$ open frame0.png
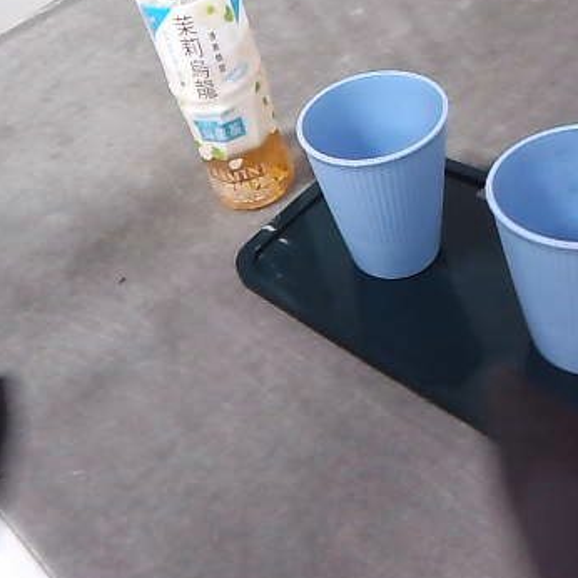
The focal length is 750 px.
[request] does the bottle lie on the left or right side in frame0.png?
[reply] Left
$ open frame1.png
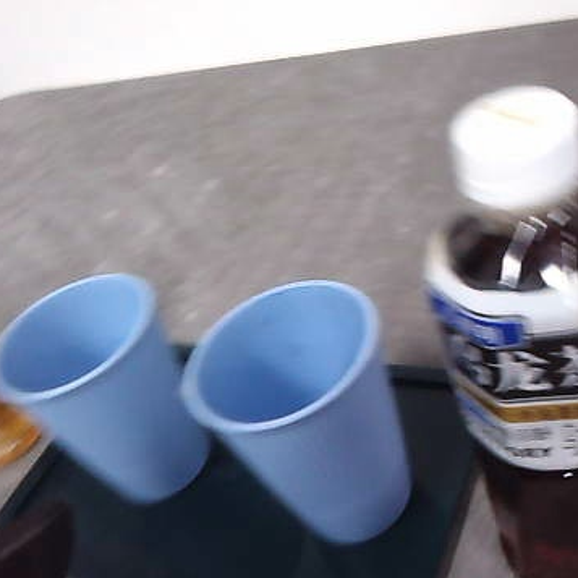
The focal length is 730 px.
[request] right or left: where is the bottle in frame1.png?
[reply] Right
